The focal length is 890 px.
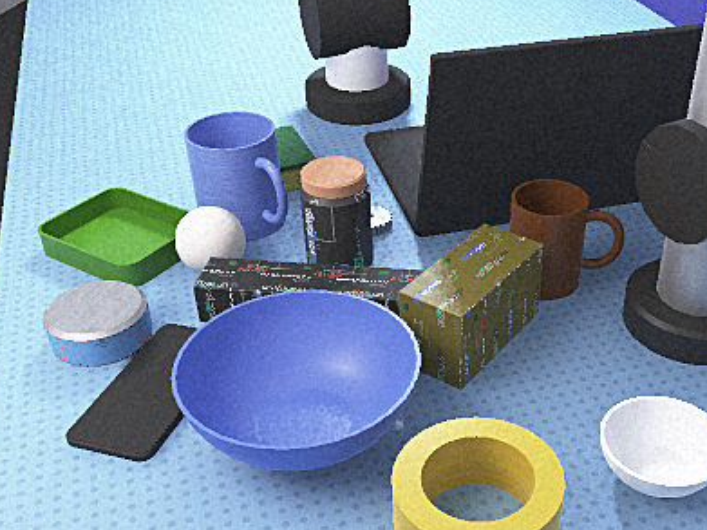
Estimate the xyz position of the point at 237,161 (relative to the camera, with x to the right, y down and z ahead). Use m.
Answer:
(-0.109, -0.098, 0.879)

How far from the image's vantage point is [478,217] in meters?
0.915

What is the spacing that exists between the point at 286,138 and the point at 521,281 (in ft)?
1.333

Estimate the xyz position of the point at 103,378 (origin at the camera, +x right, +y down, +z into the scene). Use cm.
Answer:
(-20.4, 9.5, 76.1)

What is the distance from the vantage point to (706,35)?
630 millimetres

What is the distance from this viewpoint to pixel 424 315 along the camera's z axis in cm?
70.6

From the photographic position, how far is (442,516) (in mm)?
552

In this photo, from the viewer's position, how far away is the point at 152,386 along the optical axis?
2.417 ft

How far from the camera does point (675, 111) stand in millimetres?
860

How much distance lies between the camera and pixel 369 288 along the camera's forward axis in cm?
78.0

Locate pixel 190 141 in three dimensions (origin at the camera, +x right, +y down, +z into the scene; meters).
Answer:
(-0.154, -0.117, 0.889)

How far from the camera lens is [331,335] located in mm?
741

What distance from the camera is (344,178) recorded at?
815mm
